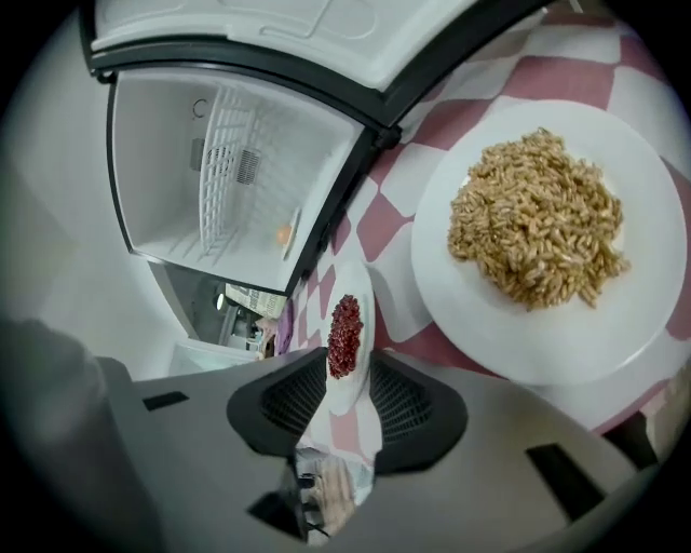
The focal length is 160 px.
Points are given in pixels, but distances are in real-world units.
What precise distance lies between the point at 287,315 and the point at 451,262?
454mm

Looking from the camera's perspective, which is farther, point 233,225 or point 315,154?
point 233,225

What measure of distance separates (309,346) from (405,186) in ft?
0.950

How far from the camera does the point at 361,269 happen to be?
152 millimetres

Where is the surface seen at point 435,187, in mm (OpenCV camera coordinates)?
(65, -62, 101)

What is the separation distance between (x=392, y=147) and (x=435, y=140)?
0.084 m

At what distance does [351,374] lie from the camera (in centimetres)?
13.4

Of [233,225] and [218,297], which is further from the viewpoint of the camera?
[218,297]

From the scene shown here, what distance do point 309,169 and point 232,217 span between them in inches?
10.94

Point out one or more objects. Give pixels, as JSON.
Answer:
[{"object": "grain plate", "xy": [455, 302]}]

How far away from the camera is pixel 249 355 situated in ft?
8.804

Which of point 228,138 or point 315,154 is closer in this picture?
point 228,138

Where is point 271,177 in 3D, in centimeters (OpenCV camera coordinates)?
(-19.8, -25.7, 37.7)

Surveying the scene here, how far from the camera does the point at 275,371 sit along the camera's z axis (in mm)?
73

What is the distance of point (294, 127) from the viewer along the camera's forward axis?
0.298m

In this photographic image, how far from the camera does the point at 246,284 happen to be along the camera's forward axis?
0.358 m

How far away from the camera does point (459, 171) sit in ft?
0.288

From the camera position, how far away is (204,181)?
0.713 feet
